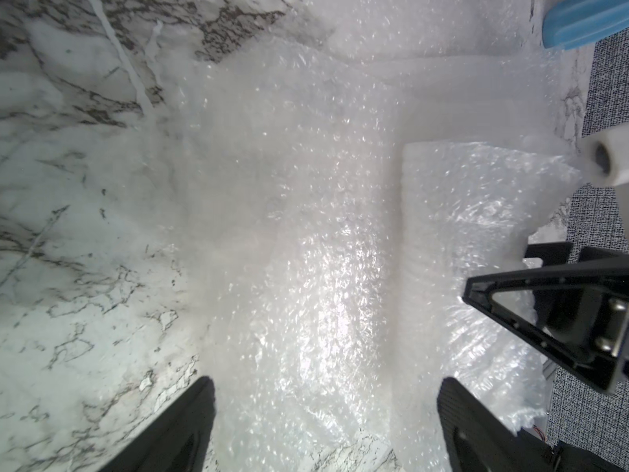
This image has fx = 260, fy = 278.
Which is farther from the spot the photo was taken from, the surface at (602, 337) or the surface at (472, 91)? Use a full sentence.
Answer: Depth comparison of the surface at (602, 337) and the surface at (472, 91): the farther is the surface at (472, 91).
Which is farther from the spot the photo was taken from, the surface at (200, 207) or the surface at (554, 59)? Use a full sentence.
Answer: Depth comparison of the surface at (200, 207) and the surface at (554, 59): the farther is the surface at (554, 59).
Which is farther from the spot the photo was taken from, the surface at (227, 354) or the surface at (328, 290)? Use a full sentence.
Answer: Depth comparison of the surface at (227, 354) and the surface at (328, 290): the farther is the surface at (328, 290).
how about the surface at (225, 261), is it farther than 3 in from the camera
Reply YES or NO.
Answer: YES.
